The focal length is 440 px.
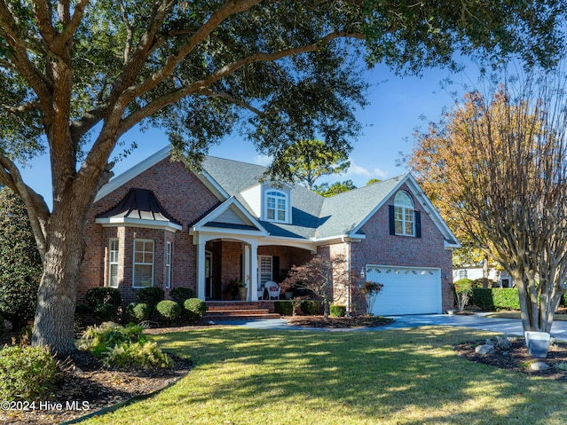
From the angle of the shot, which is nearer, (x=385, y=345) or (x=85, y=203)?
(x=85, y=203)

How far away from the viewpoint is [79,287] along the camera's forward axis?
609 inches

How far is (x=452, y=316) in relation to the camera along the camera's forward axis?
1987 centimetres

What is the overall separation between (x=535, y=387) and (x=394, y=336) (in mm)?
5763

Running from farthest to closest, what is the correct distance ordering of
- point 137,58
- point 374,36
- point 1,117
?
1. point 1,117
2. point 137,58
3. point 374,36

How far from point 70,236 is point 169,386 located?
3.19 m

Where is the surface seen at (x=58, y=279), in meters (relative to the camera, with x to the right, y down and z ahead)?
(-3.85, 1.14, 7.48)

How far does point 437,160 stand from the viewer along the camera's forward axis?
81.5 ft

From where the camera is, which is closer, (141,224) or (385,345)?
(385,345)

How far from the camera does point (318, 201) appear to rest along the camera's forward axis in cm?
2514

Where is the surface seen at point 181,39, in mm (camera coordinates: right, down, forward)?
(-2267, -3844, 9721)

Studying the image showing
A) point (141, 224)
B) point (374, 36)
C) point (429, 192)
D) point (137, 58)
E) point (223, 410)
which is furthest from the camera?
point (429, 192)

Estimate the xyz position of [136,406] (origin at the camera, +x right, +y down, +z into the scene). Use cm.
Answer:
(-186, 245, 552)

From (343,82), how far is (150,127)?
20.6 feet

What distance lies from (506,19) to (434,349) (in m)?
6.91

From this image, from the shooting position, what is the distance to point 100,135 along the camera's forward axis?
825 cm

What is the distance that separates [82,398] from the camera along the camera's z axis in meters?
5.73

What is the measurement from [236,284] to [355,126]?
9869 mm

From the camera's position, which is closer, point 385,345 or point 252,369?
point 252,369

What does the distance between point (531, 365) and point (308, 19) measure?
8337 mm

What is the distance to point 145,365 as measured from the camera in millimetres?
7307

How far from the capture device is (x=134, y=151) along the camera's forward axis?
1319 centimetres

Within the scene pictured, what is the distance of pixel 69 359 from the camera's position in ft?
23.2
